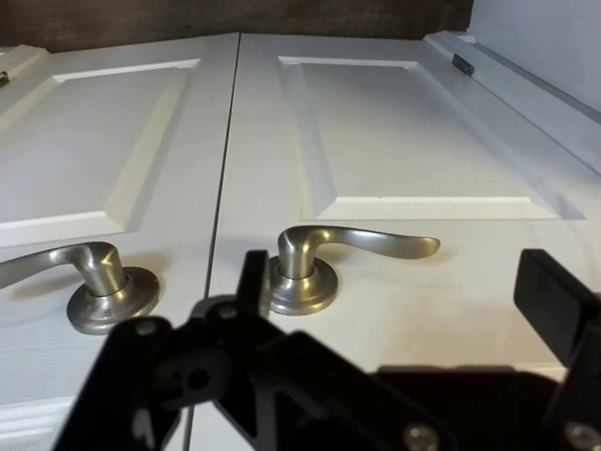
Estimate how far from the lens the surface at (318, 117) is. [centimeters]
Around 69.1 cm
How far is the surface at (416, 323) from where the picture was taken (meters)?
Around 0.337 m
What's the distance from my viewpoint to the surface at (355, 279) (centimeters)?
Around 37.7 cm
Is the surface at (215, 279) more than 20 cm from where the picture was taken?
Yes
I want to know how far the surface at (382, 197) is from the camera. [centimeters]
Around 49.4 cm
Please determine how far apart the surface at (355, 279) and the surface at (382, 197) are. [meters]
Around 0.145 m
